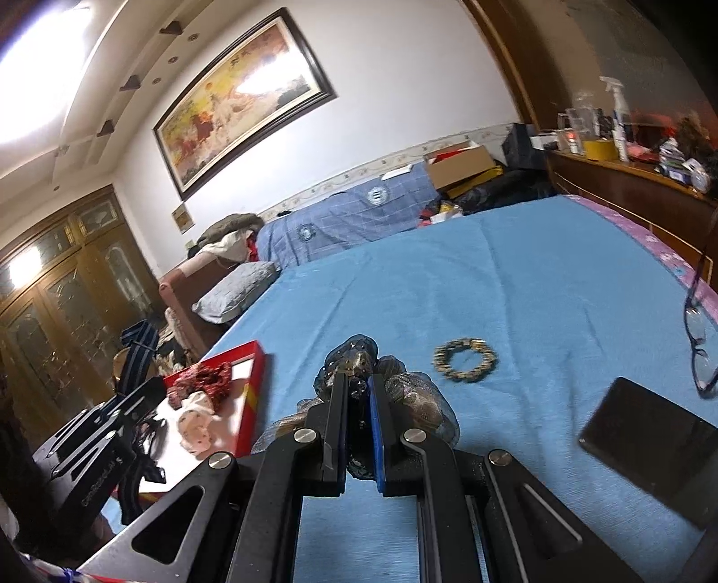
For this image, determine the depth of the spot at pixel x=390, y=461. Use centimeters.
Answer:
~6.6 centimeters.
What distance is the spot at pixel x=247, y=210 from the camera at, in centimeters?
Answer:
~227.2 centimeters.
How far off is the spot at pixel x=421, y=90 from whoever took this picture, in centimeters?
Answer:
~134.7 centimeters.
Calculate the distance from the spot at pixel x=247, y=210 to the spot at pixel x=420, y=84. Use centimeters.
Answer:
~179.4 centimeters.
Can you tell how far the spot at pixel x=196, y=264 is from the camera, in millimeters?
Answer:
~1761 millimeters.
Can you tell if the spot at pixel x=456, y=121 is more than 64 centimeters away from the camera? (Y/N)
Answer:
Y.
